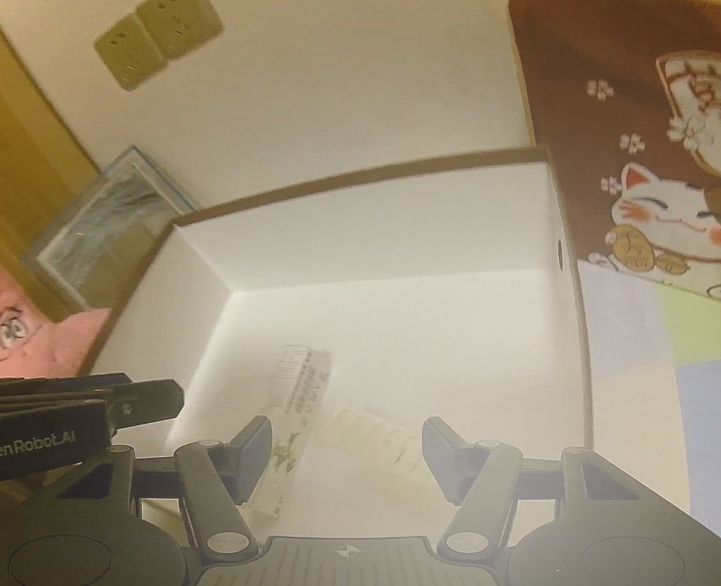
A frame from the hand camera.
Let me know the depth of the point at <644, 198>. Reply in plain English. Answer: The camera is separated from the point at <644, 198> by 224mm.
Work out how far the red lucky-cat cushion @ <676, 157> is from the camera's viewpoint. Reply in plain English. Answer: The red lucky-cat cushion @ <676, 157> lies at roughly 188mm from the camera.
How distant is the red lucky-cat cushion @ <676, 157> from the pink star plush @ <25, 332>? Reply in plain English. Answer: The red lucky-cat cushion @ <676, 157> lies at a distance from the pink star plush @ <25, 332> of about 577mm.
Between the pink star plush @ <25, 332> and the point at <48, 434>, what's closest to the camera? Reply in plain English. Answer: For the pink star plush @ <25, 332> versus the point at <48, 434>, closer to the camera is the point at <48, 434>.
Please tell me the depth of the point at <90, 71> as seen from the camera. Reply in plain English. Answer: The point at <90, 71> appears at a camera distance of 393mm.
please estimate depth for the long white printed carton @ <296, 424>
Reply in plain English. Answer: Looking through the camera, the long white printed carton @ <296, 424> is about 277mm away.
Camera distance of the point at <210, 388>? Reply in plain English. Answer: Looking through the camera, the point at <210, 388> is about 362mm away.
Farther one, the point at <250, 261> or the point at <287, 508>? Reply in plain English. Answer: Of the pair the point at <250, 261> and the point at <287, 508>, the one farther out is the point at <250, 261>.
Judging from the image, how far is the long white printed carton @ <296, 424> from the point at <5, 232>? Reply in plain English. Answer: The direct distance between the long white printed carton @ <296, 424> and the point at <5, 232> works out to 444mm.
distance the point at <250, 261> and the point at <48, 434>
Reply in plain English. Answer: Measured in 3D, the distance from the point at <250, 261> to the point at <48, 434> is 303mm.
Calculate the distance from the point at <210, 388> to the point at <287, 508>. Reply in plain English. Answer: Going straight from the point at <210, 388> to the point at <287, 508> covers 153mm.
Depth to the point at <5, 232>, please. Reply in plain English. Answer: The z-distance from the camera to the point at <5, 232> is 363mm.
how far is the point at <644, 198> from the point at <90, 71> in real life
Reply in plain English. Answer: The distance of the point at <90, 71> from the point at <644, 198> is about 615mm.
